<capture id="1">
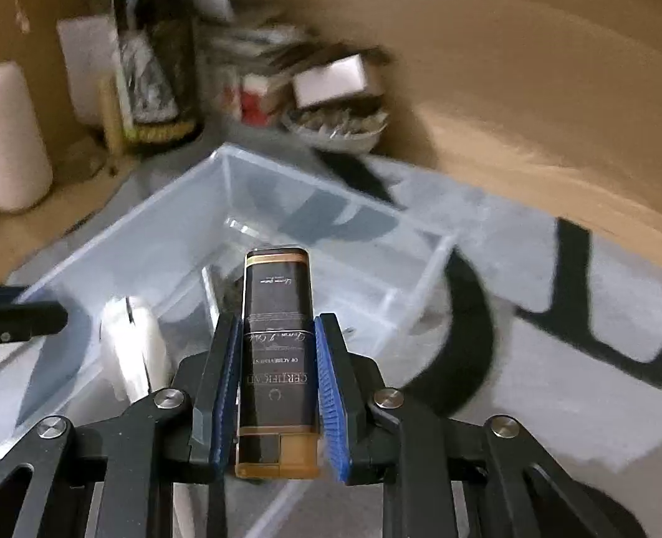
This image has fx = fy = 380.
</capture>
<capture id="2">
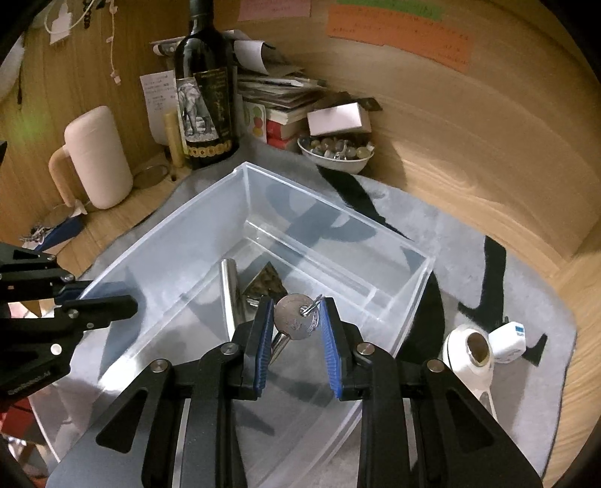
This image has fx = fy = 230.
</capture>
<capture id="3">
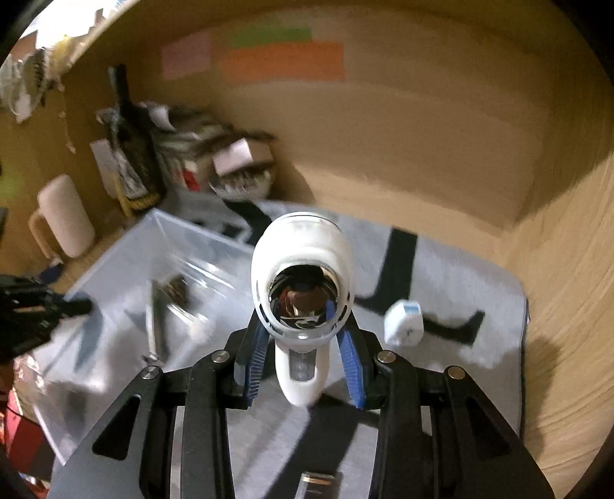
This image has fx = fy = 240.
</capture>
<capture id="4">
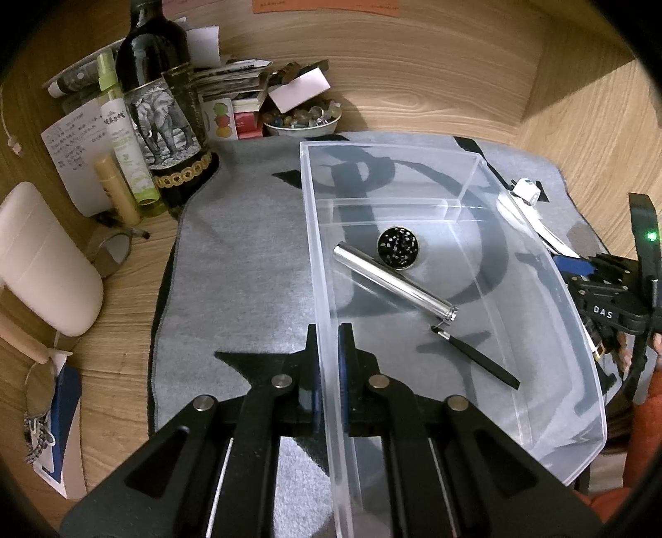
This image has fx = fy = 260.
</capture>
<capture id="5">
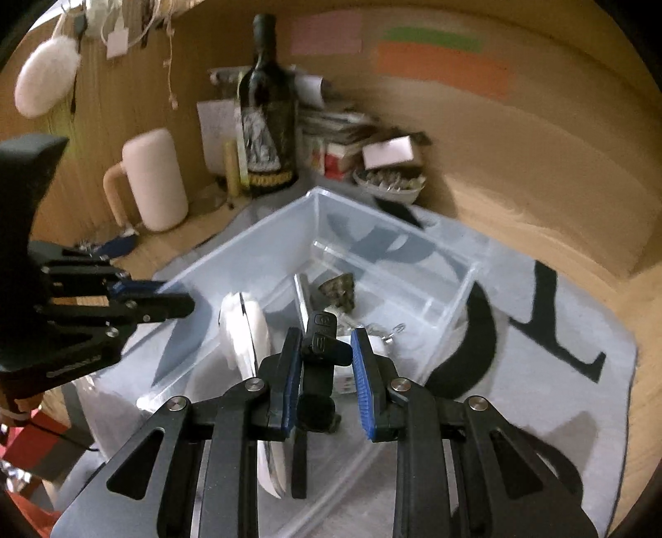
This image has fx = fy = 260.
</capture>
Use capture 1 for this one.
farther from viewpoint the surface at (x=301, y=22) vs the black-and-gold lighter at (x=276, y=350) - the surface at (x=301, y=22)
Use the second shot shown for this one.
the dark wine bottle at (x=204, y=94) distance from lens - 20cm
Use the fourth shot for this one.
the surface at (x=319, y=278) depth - 11cm
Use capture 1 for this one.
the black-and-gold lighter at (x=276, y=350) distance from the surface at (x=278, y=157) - 28cm
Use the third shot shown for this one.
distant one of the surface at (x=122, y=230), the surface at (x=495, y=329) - the surface at (x=122, y=230)
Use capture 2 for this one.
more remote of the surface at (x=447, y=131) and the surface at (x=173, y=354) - the surface at (x=447, y=131)
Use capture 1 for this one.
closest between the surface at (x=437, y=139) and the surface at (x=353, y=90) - the surface at (x=353, y=90)
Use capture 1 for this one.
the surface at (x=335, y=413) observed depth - 8cm
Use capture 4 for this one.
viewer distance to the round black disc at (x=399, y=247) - 19cm
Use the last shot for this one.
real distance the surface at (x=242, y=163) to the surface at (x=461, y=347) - 39cm
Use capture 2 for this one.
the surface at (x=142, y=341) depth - 15cm
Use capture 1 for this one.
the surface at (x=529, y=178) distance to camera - 38cm
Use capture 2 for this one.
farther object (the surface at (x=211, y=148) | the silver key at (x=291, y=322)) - the surface at (x=211, y=148)
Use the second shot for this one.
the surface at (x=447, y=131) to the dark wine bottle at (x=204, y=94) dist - 32cm
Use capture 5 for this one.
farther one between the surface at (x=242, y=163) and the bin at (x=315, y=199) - the surface at (x=242, y=163)
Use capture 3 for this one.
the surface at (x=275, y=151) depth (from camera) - 38cm
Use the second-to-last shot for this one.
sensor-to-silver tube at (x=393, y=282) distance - 18cm
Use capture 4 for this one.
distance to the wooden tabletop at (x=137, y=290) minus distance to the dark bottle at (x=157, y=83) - 7cm
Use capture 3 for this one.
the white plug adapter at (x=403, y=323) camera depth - 19cm
